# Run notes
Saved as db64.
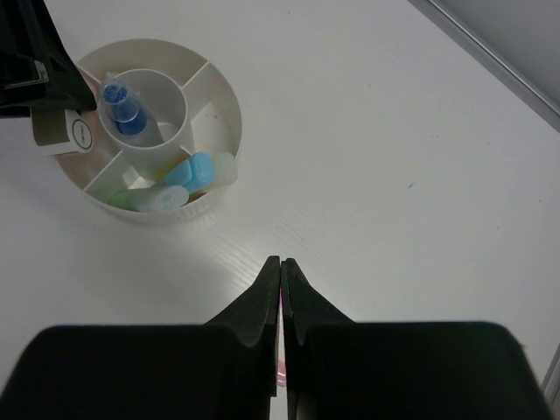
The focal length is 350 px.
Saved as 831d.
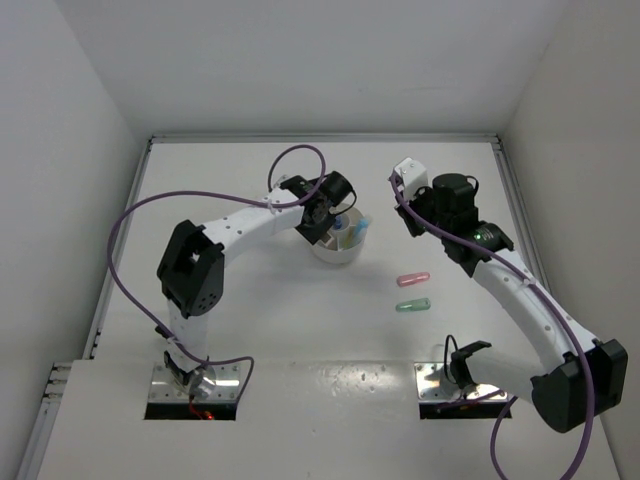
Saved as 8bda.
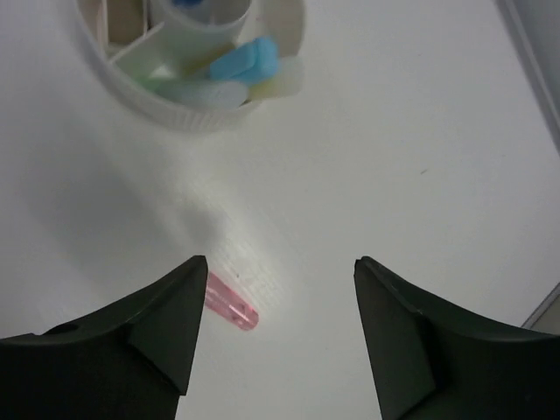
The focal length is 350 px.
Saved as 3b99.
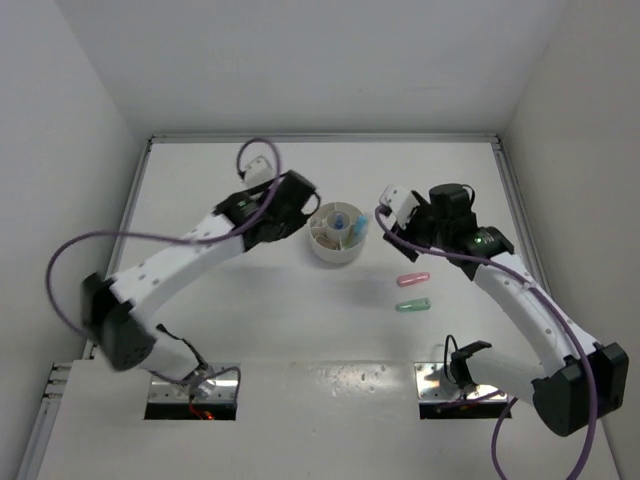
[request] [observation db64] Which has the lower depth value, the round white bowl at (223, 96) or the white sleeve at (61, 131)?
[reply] white sleeve
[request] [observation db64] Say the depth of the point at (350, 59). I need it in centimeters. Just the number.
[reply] 42.2
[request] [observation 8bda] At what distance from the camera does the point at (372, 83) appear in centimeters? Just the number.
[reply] 36.8
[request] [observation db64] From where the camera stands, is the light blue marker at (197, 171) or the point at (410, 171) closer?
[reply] light blue marker at (197, 171)
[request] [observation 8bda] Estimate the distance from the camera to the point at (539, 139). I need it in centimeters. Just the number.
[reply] 45.7
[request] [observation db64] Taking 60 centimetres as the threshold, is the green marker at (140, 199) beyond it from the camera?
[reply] no
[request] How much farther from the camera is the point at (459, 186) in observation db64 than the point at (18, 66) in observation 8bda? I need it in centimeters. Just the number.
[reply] 16.2
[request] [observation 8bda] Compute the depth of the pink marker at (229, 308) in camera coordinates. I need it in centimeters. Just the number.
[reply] 32.1
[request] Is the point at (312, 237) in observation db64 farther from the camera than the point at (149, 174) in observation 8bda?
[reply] yes
